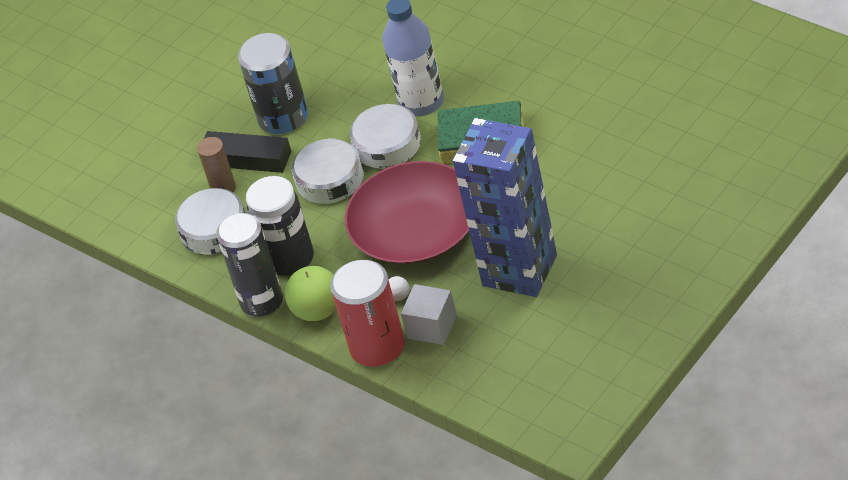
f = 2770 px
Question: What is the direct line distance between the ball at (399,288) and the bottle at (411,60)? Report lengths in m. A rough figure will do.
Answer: about 0.3 m

